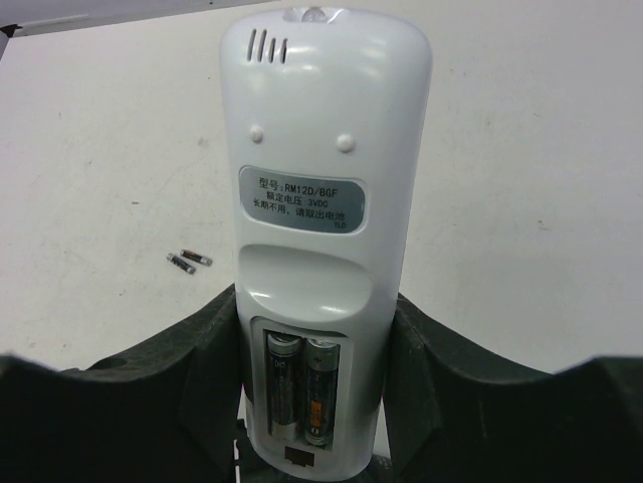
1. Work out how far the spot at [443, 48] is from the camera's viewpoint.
51.4 cm.
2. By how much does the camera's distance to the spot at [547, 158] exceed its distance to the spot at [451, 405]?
37.5 cm.
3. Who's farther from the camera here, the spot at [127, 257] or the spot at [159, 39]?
The spot at [159, 39].
